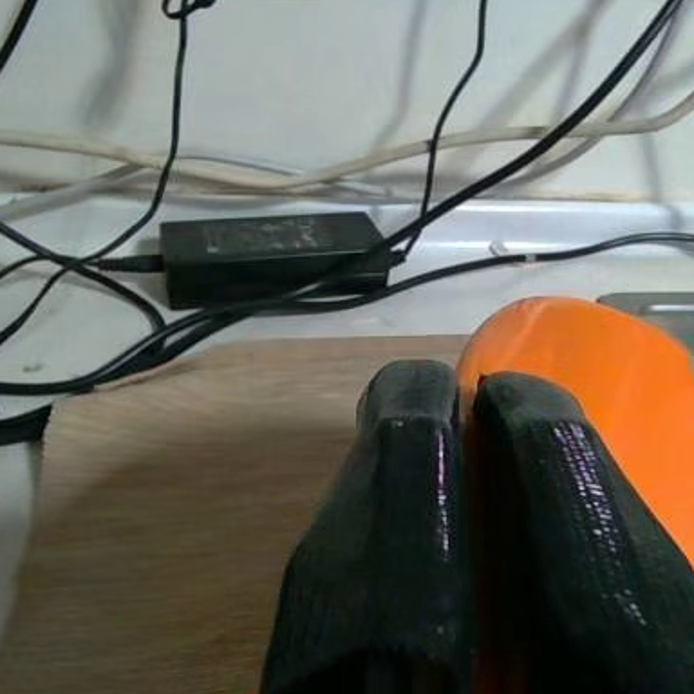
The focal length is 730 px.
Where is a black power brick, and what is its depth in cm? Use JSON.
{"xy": [266, 255], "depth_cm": 42.0}
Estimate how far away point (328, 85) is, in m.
0.436
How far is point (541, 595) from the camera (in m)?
0.062
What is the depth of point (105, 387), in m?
0.328
